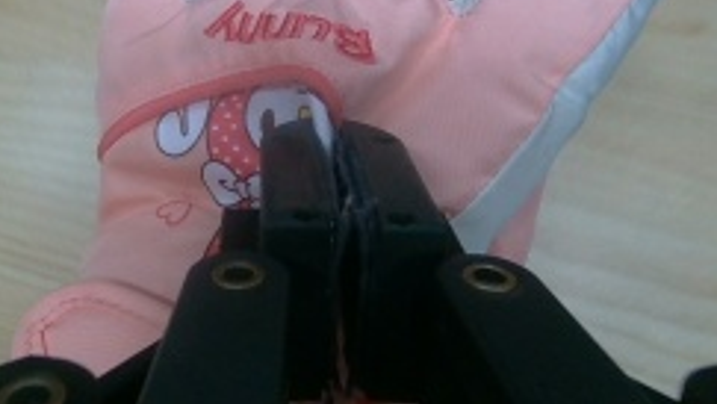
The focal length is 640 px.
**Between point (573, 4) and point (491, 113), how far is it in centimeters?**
2.5 centimetres

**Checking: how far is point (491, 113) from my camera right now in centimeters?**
11.9 centimetres

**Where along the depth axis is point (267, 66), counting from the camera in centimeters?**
12.0 centimetres

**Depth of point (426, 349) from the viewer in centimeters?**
8.1 centimetres

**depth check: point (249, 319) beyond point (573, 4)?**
no

